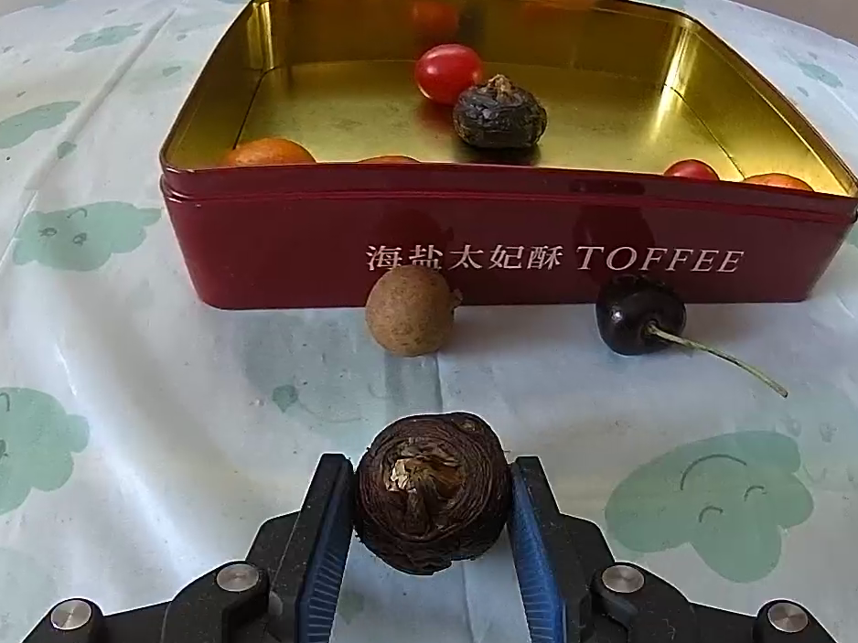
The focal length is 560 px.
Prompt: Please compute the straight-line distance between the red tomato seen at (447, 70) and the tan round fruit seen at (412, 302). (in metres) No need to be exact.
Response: 0.14 metres

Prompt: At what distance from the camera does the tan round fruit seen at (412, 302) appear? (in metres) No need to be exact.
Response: 0.15 metres

